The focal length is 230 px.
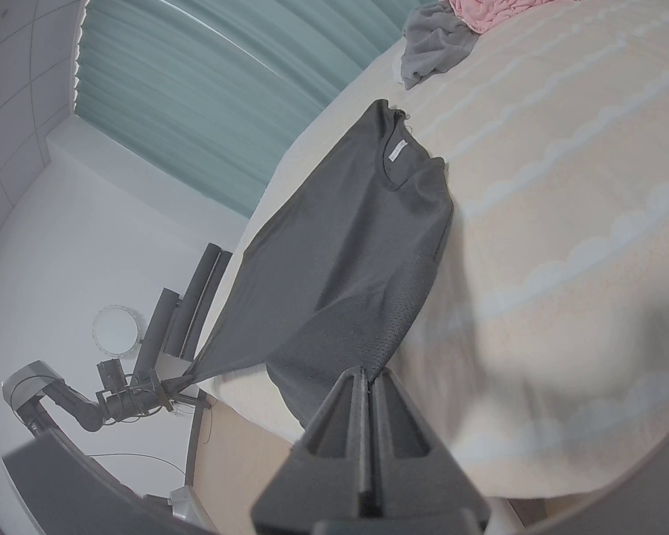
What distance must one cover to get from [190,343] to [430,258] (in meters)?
2.38

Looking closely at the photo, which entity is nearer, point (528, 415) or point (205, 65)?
point (528, 415)

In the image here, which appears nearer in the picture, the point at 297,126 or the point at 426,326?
the point at 426,326

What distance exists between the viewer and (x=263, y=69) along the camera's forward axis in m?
1.26

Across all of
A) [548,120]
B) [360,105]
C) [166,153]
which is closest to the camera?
[548,120]

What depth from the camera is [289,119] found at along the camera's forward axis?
160.2 cm

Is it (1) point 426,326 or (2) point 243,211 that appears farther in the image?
(2) point 243,211

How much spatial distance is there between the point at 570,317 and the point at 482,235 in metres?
0.08

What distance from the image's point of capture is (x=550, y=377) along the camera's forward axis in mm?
74

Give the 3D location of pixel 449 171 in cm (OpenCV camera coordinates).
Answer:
(10.6, -8.8, 18.3)

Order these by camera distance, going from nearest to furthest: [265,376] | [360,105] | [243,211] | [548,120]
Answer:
[548,120]
[265,376]
[360,105]
[243,211]

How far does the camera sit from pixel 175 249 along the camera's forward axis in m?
2.13

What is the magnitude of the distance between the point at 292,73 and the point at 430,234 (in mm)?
1773

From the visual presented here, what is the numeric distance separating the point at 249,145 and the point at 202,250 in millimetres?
1194

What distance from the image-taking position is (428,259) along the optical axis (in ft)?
0.47

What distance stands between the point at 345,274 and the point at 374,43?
1625 mm

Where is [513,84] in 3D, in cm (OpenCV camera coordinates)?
(18.2, -19.1, 14.9)

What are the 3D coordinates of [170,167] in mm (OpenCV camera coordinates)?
(-1830, -1053, 2098)

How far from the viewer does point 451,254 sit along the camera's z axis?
151mm

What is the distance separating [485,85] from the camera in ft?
0.60

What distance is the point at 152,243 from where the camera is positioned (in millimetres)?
1986

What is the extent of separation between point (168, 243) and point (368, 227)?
8.435 feet

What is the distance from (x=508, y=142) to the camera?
140 mm
